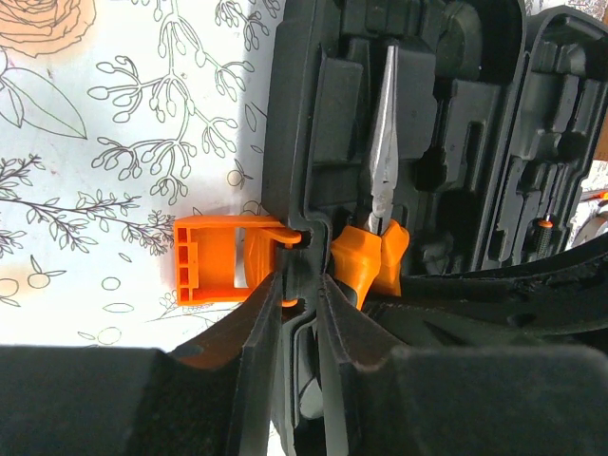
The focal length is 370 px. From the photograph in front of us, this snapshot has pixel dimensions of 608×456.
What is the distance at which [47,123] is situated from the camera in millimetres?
114

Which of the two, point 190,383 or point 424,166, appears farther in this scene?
point 424,166

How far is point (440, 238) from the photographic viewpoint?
23.0 centimetres

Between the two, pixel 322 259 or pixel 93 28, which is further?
pixel 322 259

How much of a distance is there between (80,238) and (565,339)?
17.4 cm

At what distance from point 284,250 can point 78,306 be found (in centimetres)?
8.0

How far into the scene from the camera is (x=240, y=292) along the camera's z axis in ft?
0.528

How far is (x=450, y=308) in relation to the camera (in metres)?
0.166

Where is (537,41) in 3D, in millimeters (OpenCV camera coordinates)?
(127, -106, 201)

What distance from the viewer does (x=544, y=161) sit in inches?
9.63

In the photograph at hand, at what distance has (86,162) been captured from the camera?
123 mm

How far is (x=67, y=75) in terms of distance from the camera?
11.3 centimetres

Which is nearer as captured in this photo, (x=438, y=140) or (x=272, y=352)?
(x=272, y=352)

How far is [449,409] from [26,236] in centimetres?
13.7

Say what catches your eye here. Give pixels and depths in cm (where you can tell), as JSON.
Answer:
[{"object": "orange latch", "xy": [204, 271], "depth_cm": 15.5}, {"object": "needle-nose pliers", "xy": [383, 142]}, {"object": "tool case", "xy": [290, 114], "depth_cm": 13.6}]

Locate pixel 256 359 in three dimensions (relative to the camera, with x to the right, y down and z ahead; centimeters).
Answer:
(-1.1, 2.7, 7.8)

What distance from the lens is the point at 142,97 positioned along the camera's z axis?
127 millimetres

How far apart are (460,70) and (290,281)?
14.0cm
